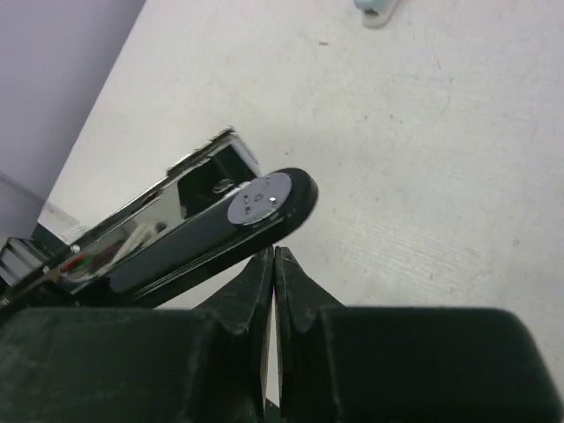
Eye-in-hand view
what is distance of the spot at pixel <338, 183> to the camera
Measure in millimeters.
320 mm
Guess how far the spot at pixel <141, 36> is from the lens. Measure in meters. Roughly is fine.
0.57 m
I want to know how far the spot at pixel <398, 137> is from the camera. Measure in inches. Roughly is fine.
12 in
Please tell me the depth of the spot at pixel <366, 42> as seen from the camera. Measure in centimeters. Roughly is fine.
35 cm
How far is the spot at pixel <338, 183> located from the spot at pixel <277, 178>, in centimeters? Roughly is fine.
19 cm
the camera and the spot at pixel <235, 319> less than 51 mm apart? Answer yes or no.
no
